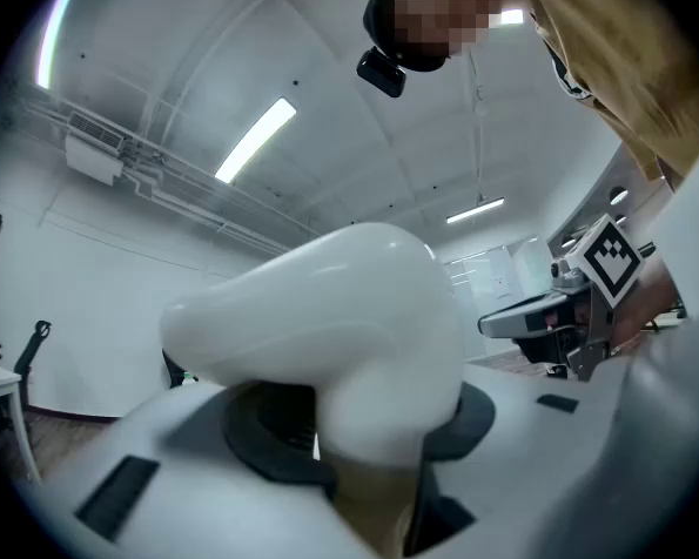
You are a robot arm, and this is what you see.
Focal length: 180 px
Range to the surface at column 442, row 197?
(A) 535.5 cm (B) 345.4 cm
B
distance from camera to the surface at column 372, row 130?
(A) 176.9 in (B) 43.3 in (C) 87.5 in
C
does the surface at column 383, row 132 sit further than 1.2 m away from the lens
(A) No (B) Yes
B
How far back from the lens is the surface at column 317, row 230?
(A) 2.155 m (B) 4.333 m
B
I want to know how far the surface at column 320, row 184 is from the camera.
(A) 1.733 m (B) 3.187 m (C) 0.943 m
B
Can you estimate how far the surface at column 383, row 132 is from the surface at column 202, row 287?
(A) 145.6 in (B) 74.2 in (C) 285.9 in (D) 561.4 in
A
